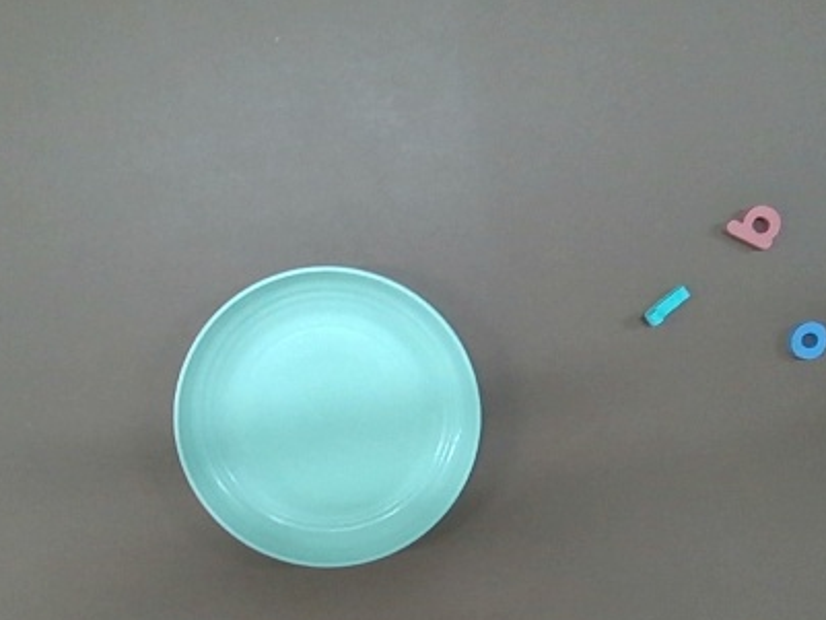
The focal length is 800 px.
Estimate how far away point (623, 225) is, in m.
0.516
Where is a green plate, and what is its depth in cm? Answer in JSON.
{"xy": [328, 406], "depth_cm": 53.1}
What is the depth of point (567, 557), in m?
0.561
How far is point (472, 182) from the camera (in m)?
0.509
